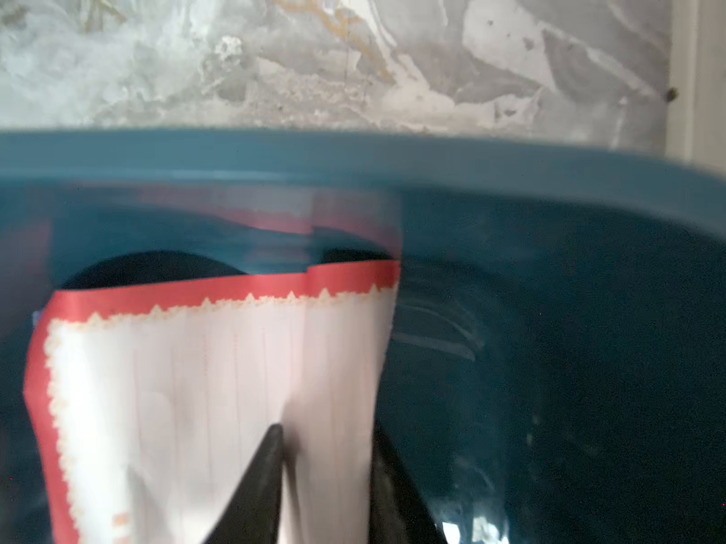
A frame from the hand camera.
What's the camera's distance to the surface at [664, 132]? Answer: 10.1 centimetres
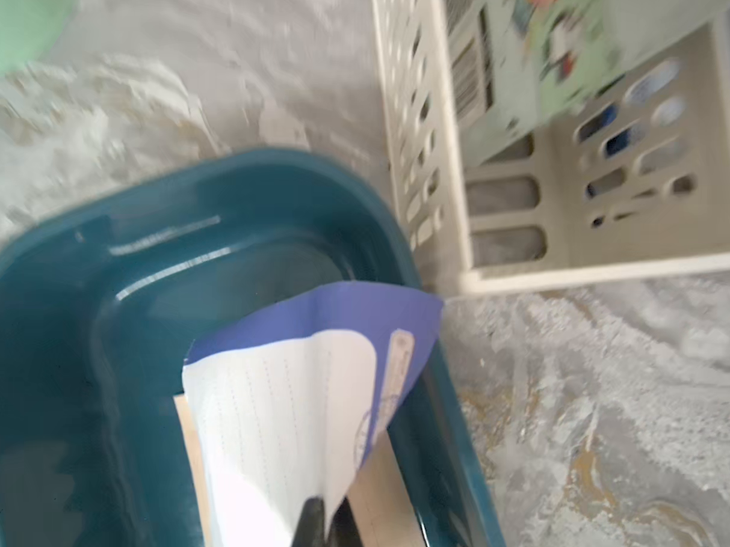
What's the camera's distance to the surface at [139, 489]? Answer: 17.9 centimetres
